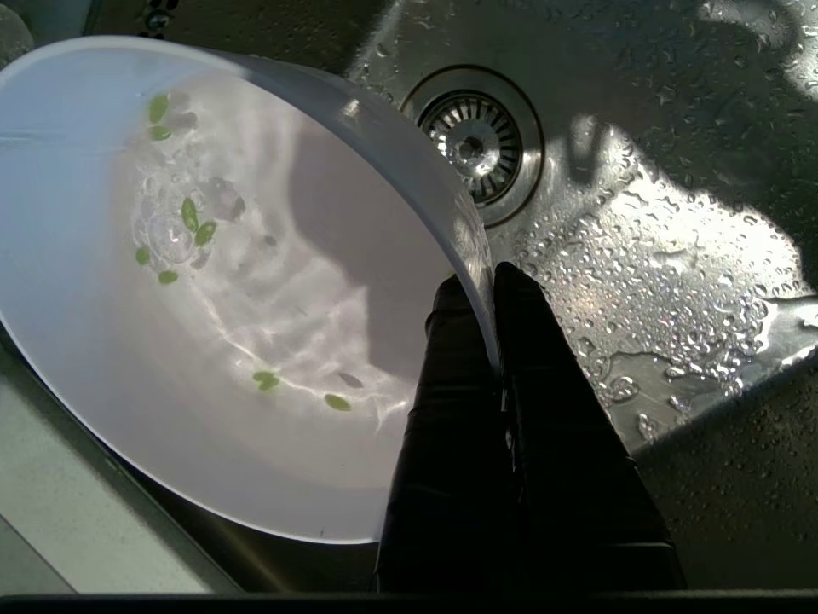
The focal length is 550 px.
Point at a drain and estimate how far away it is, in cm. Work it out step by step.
Pixel: (465, 105)
Opposite edges: (440, 72), (530, 196)
Apparent size = √((530 − 440)² + (196 − 72)²) = 153 px
Actual size ≈ 10.5 cm
Distance from the camera = focal length × actual size ÷ apparent size = 550 × 10.5 ÷ 153 = 37.7 cm
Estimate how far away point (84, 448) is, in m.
0.362
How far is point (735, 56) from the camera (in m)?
0.311
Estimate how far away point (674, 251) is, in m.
0.368
